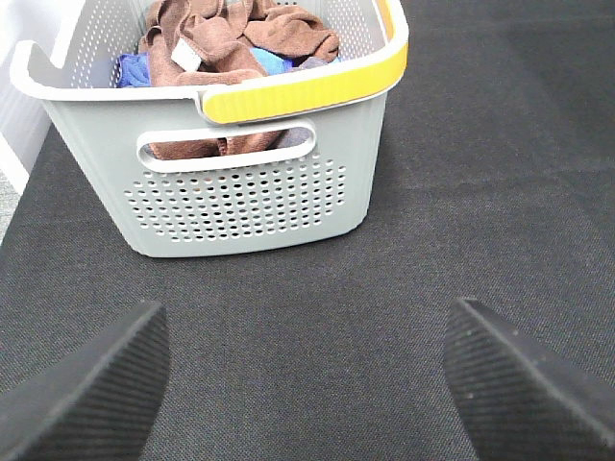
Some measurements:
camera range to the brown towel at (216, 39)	50.4 centimeters
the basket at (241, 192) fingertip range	25.6 centimeters
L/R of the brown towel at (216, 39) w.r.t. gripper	left
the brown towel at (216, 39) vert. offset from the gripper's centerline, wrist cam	6.1 centimeters up
